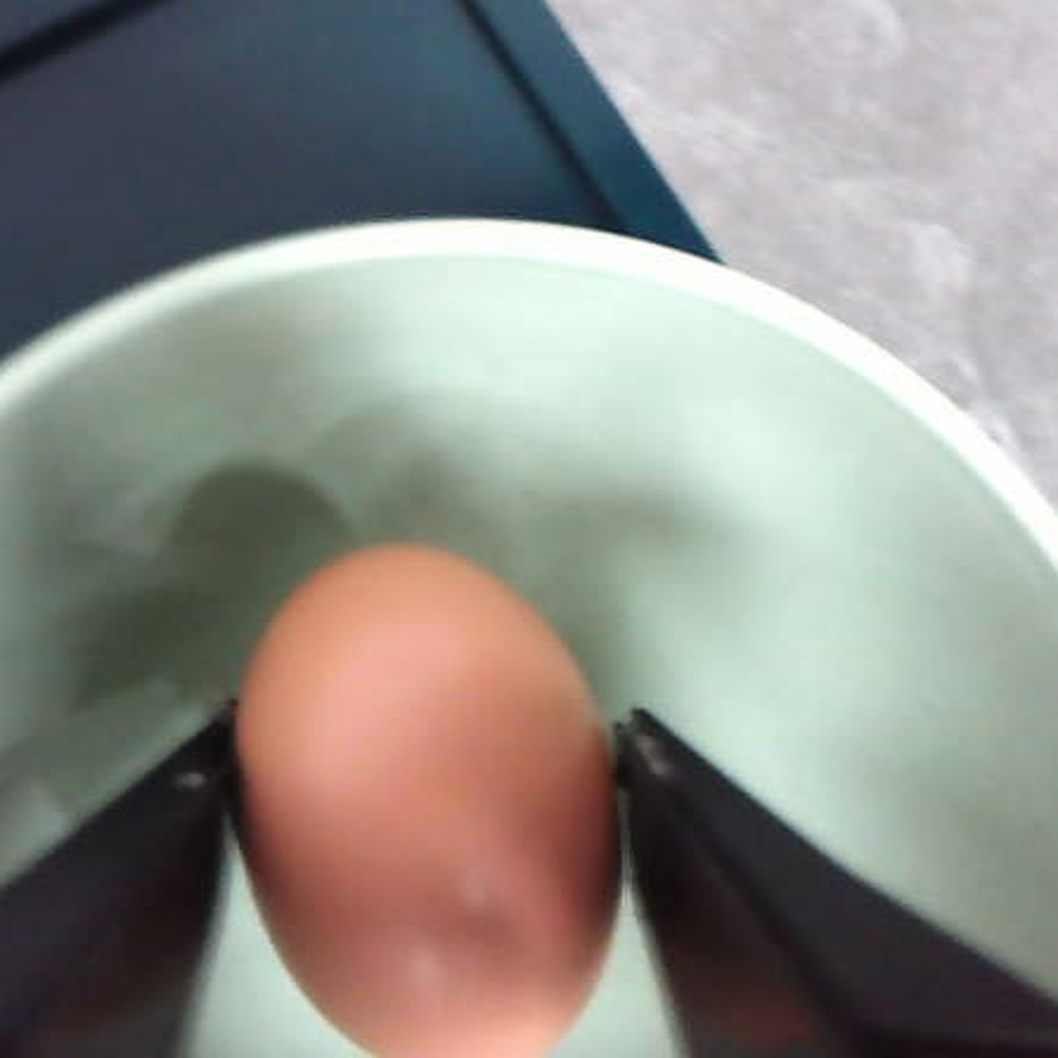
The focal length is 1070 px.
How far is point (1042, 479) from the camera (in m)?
0.171
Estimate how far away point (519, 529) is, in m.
0.142
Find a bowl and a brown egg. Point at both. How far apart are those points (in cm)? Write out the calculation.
Bowl: pixel (775, 543), depth ≈ 12.2 cm
Brown egg: pixel (434, 843), depth ≈ 9.9 cm
Offset in the image plane ≈ 4.7 cm
Depth offset = 12.2 − 9.9 = 2.3 cm
Total distance = √(offset in the image plane² + depth offset²) = √(4.7² + 2.3²) = 5.2 cm
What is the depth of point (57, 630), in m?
0.120
